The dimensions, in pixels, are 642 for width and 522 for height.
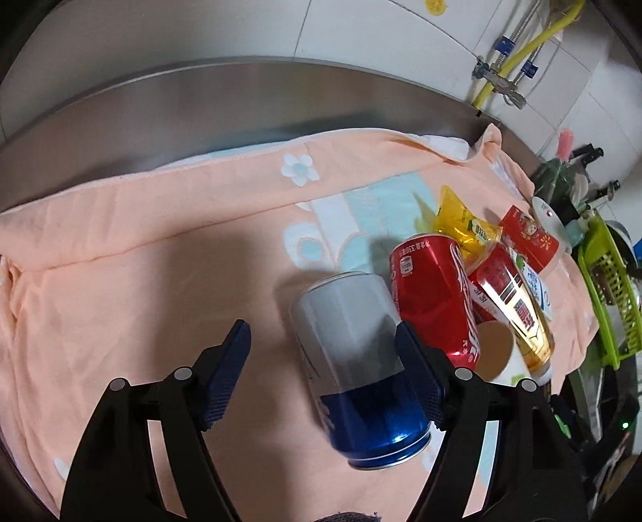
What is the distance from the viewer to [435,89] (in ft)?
1.051

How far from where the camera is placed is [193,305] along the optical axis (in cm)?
15.9

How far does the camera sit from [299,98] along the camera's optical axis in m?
0.223

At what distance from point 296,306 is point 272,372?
0.058m

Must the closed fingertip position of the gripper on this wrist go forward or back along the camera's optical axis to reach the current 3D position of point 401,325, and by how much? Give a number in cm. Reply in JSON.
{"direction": "back", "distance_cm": 2.6}

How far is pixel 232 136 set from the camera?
8.69 inches

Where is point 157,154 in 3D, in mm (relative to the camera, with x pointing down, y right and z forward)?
(-102, -160, 183)

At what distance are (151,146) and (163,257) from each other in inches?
4.33

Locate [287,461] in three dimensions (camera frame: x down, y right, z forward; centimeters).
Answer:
(13.2, -2.4, 12.0)

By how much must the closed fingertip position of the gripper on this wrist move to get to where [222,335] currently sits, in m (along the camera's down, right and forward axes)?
(0.018, -0.069, 0.025)

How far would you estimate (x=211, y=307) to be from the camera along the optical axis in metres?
0.163

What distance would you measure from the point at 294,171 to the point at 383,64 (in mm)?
201

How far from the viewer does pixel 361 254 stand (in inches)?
8.98

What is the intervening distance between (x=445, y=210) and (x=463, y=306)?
13.8cm

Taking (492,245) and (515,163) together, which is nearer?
(492,245)

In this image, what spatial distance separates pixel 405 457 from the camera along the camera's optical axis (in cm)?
9.1

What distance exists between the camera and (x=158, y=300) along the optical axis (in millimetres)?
151

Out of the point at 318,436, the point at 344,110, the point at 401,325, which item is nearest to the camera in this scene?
the point at 401,325

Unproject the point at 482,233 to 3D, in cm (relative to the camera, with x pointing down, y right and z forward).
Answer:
(-2.8, 17.1, 22.5)

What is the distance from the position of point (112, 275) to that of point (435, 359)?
222 mm

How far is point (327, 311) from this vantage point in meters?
0.122

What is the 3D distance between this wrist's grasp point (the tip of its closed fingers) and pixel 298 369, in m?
0.053

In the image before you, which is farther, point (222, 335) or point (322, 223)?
point (322, 223)

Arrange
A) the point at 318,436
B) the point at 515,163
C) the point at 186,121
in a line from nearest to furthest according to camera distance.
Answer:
the point at 318,436 < the point at 186,121 < the point at 515,163

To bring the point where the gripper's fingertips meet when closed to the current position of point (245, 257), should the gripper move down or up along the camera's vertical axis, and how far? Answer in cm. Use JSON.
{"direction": "up", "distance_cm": 3.7}

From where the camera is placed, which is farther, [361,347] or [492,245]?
[492,245]

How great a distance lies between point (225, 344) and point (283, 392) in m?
0.080
